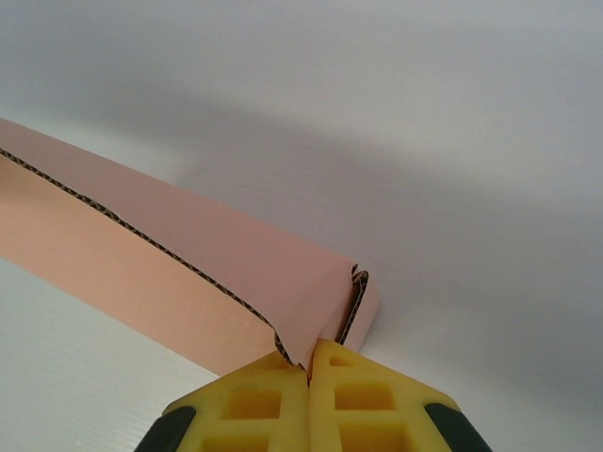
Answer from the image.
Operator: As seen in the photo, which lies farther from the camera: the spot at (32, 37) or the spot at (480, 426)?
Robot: spot at (32, 37)
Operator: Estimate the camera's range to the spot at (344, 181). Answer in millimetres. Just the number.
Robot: 219
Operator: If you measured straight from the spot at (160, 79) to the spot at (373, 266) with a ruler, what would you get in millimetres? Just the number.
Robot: 205
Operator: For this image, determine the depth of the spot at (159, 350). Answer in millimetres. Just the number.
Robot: 210
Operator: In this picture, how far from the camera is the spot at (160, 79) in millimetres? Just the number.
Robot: 269
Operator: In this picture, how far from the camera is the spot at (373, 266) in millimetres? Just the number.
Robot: 202
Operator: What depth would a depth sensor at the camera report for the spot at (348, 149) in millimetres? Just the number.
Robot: 225
